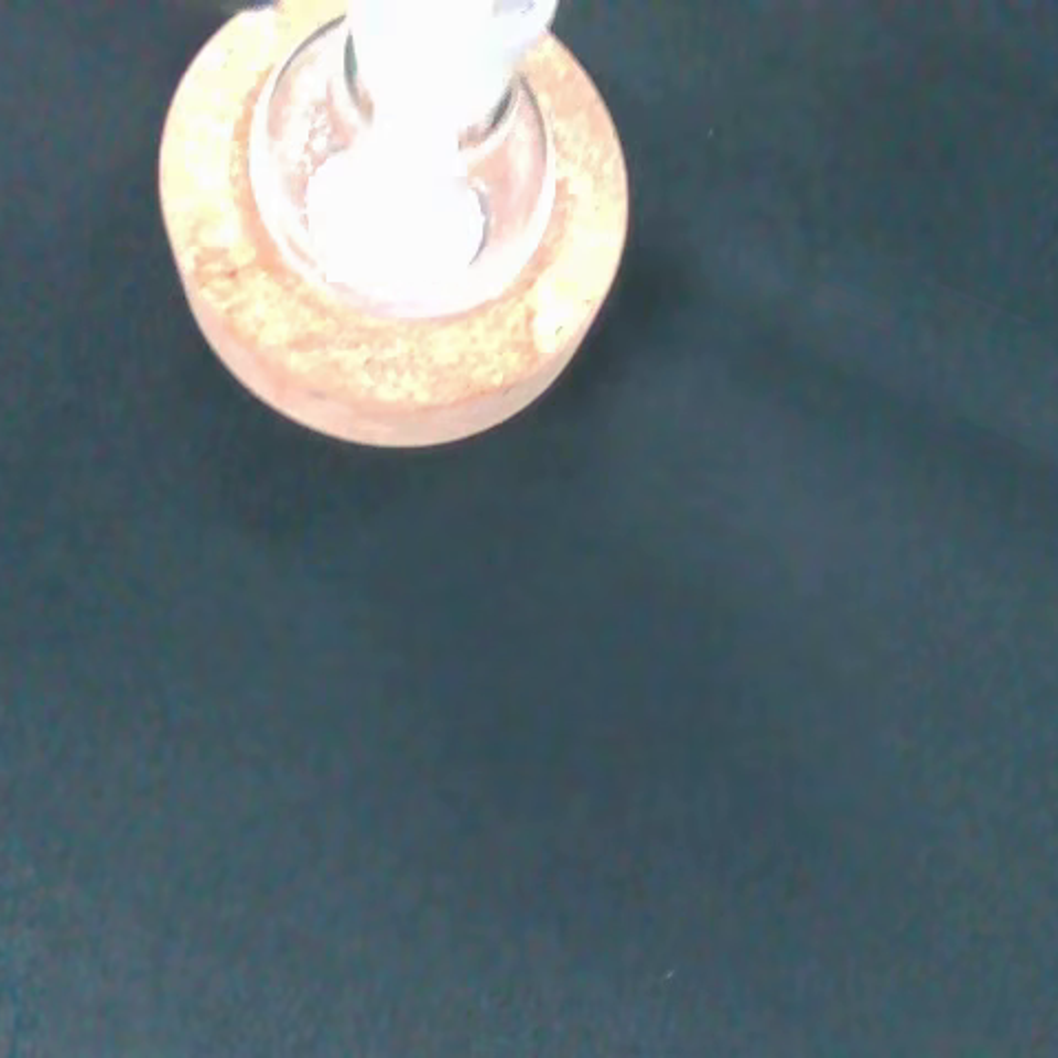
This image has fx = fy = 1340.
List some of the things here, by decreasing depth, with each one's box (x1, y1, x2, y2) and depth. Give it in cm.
round cork stand: [159, 0, 628, 447], 22.4 cm
clear glass flask: [249, 0, 555, 320], 21.2 cm

